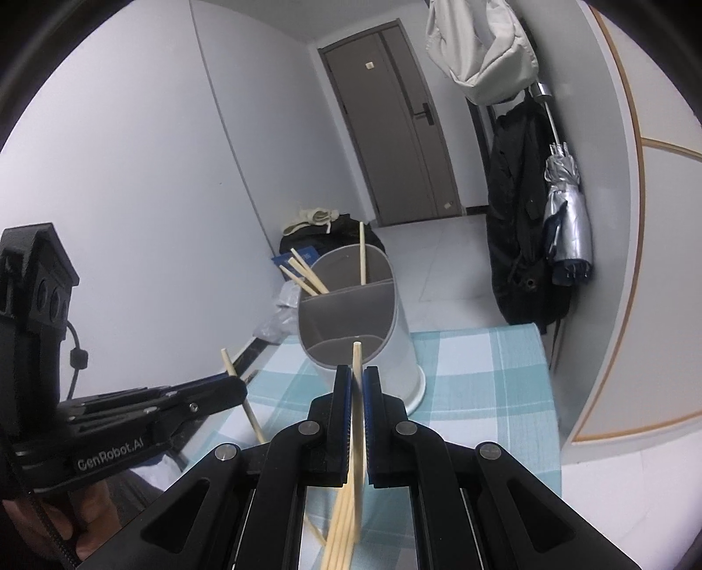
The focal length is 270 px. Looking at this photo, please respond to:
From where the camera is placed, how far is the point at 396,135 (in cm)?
209.2

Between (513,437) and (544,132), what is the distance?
1.477 ft

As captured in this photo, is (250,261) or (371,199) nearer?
(250,261)

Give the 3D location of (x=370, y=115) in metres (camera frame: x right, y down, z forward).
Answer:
(0.113, -1.735, 2.057)

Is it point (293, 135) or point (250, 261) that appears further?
point (293, 135)

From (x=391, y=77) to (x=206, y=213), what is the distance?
199.6cm

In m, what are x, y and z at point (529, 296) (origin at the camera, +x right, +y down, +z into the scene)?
(0.304, -0.013, 0.411)

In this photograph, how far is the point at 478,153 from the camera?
190.3 centimetres

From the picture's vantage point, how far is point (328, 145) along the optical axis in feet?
6.667

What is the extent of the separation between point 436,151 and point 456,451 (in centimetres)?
251.0

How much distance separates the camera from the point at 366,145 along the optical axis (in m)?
2.251

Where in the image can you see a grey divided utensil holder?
(358, 333)

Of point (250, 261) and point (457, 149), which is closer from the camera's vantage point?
point (250, 261)

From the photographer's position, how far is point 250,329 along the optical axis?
4.217 ft

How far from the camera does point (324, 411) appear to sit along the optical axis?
0.090 meters

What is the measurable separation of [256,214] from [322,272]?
1244 mm

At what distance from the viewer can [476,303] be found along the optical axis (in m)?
1.124

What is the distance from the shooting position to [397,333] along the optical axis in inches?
9.64
